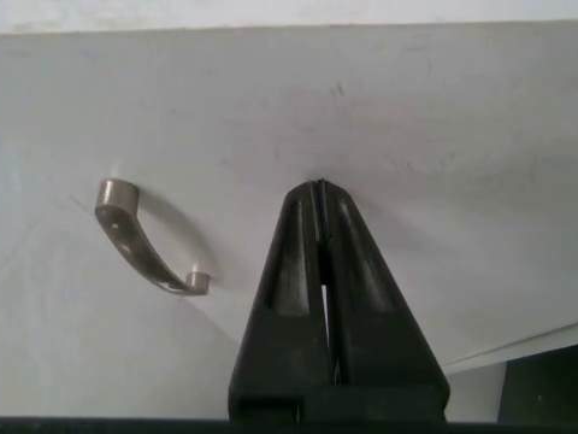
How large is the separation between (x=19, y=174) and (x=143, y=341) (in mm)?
601

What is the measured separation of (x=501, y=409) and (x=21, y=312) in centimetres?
106.6

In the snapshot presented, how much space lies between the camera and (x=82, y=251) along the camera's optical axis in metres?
0.923

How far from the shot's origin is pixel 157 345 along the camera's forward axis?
2.662 feet

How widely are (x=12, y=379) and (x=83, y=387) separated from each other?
157 mm

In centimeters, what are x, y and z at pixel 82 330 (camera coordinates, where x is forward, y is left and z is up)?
(83.7, 43.9, -24.1)

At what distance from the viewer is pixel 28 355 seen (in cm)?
82.3

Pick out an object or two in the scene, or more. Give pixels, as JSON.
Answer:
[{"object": "metal handle", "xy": [134, 247]}]

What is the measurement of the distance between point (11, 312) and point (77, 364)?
0.696ft

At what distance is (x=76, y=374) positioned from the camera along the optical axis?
2.617 feet

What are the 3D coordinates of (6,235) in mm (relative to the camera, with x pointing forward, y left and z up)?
(965, 694, -46)

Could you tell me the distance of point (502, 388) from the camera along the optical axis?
33.25 inches

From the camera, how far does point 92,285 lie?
34.76 inches

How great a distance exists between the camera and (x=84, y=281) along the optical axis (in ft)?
2.912

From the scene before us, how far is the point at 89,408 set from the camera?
76.7 centimetres
